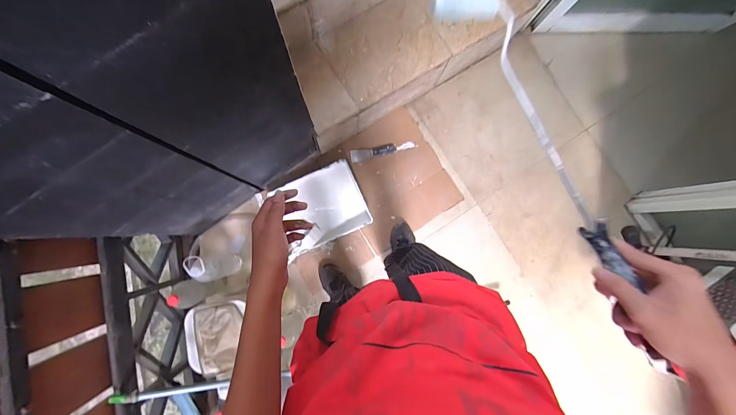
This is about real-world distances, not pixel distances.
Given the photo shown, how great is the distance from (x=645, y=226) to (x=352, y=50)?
4.582 feet

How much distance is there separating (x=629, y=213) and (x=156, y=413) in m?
1.917

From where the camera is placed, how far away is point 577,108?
139.6cm

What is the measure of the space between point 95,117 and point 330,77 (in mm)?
768

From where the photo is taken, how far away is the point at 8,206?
0.509 metres

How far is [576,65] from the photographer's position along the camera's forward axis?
1386 mm

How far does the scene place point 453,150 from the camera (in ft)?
4.516

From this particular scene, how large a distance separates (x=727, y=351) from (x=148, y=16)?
0.681 meters

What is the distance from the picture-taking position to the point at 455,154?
1373 mm

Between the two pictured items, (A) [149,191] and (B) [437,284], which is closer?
(B) [437,284]

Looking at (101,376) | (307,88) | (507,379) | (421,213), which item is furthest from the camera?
(421,213)

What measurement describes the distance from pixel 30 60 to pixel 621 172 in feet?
6.022

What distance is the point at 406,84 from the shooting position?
45.50 inches

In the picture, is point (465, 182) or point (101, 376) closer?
point (101, 376)

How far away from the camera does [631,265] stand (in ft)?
1.112

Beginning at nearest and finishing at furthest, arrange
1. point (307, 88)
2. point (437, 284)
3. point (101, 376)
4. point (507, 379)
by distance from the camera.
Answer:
point (507, 379)
point (437, 284)
point (101, 376)
point (307, 88)

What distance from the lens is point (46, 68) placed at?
36.6 centimetres

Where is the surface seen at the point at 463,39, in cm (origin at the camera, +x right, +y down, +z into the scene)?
(33.7, -59.6, 113.7)

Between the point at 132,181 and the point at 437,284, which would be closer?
the point at 437,284

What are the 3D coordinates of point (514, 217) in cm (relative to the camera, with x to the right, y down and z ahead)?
(63.1, 4.5, 137.6)

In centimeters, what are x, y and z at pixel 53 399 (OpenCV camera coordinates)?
(-70.1, 42.8, 71.6)

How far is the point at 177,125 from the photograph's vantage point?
0.597m

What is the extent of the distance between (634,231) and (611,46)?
797mm
